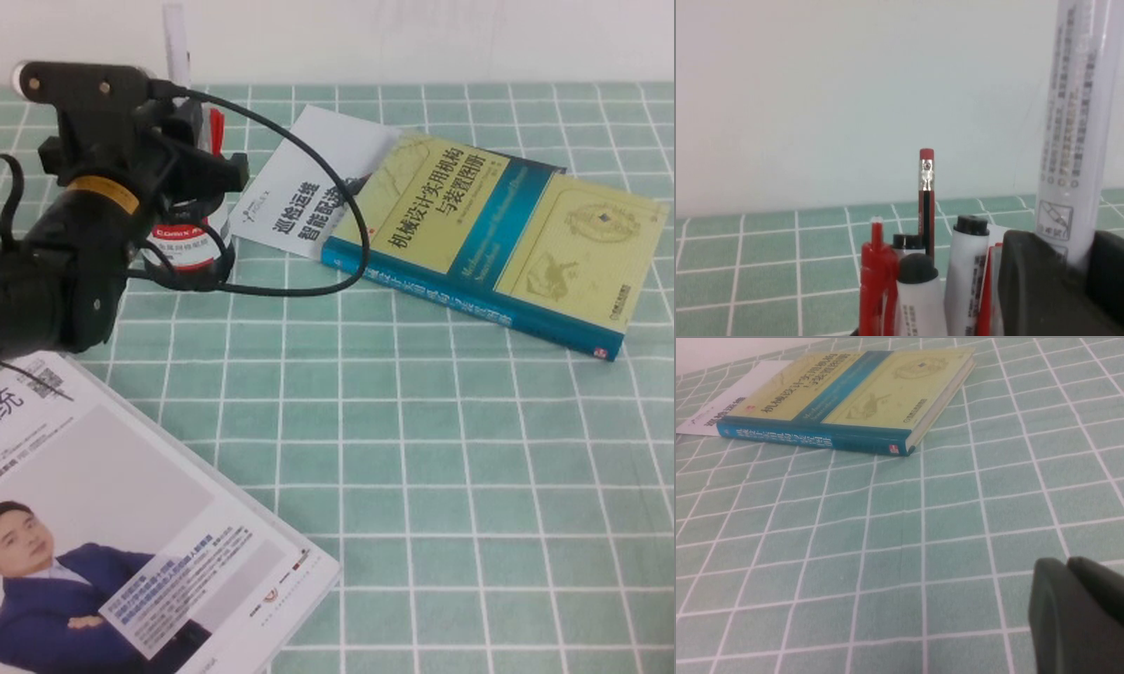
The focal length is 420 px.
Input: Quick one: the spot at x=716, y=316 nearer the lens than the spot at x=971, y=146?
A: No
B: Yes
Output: B
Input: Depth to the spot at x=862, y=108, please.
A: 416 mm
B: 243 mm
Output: A
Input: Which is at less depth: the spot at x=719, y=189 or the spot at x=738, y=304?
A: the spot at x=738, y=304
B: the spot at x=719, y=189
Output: A
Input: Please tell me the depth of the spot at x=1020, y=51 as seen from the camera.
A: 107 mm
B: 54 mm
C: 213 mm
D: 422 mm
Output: D
